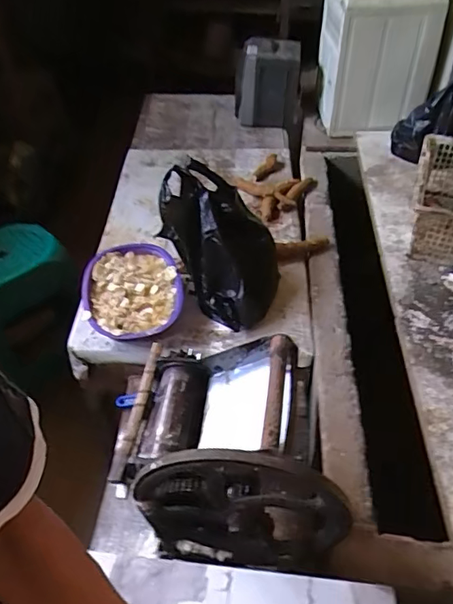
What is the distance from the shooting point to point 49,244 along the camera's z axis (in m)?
1.433

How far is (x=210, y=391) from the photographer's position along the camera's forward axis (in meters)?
0.728

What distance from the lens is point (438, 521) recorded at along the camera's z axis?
920 mm

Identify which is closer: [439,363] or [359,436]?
[359,436]

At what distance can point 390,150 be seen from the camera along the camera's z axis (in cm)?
162.4

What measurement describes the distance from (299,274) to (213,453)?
800mm

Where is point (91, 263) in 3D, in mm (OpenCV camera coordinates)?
(-322, -91, 1200)

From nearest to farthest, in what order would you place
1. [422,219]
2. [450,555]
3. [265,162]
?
[450,555] → [422,219] → [265,162]

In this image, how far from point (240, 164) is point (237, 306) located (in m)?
0.667

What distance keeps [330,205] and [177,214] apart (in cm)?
61.6

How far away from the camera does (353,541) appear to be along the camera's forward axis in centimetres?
80.9

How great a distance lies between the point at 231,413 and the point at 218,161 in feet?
3.790

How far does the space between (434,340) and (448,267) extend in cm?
24.3

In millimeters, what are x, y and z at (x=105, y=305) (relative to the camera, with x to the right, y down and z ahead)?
(-264, 7, 1099)

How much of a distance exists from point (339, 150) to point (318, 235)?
0.487 m

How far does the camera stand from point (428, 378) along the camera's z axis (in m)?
1.000

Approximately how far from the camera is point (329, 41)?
169.5cm

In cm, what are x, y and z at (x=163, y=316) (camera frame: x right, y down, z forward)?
(-13.5, 3.1, 107.9)

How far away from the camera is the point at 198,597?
536 millimetres

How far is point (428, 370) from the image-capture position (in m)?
1.013

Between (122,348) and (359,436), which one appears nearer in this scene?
(359,436)

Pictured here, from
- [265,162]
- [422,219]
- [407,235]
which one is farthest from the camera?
[265,162]
